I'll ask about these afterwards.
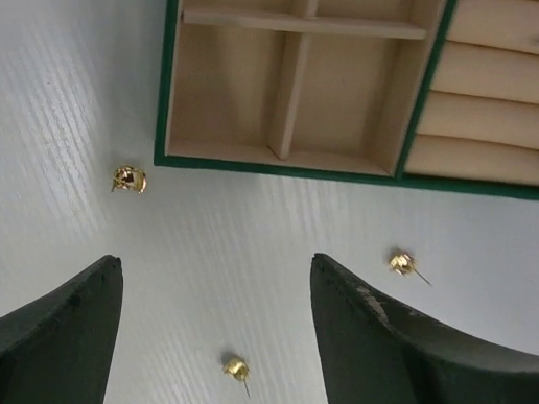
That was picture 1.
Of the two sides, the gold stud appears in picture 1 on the left.
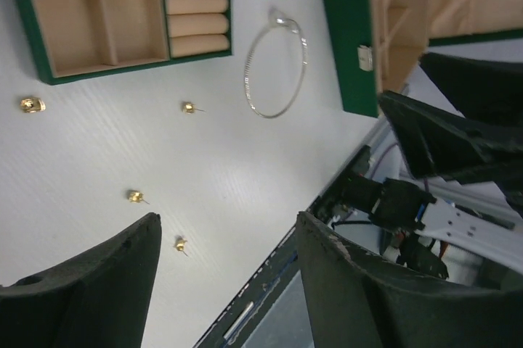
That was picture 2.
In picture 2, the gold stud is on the left.
